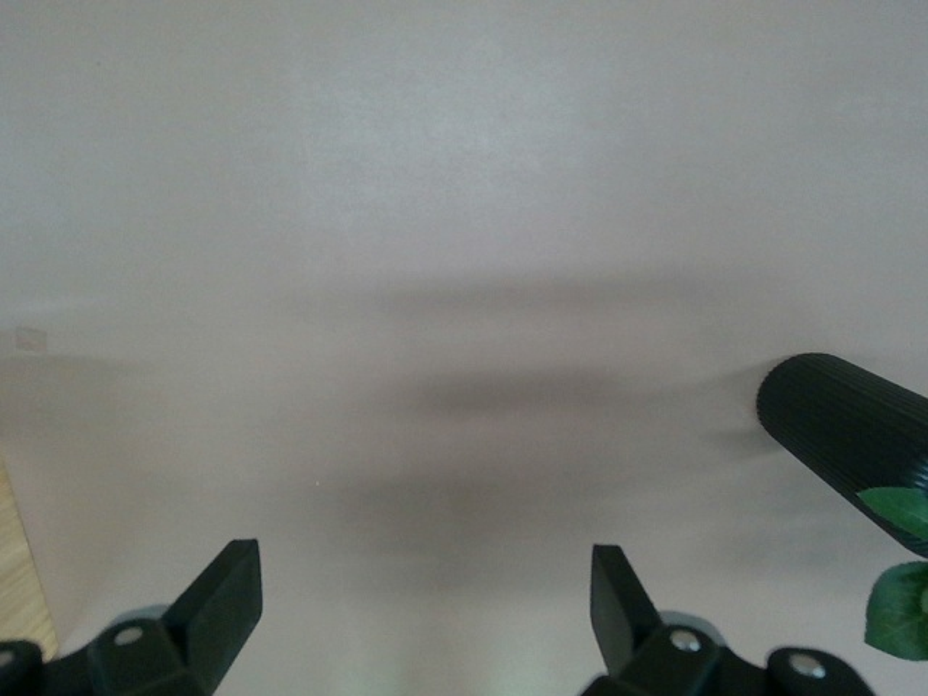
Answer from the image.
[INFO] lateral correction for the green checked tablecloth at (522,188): Green checked tablecloth not found
[INFO] end effector to the green leaf at (899,609) axial (inches): 4.9
[INFO] can see the dark ribbed cylinder: Yes
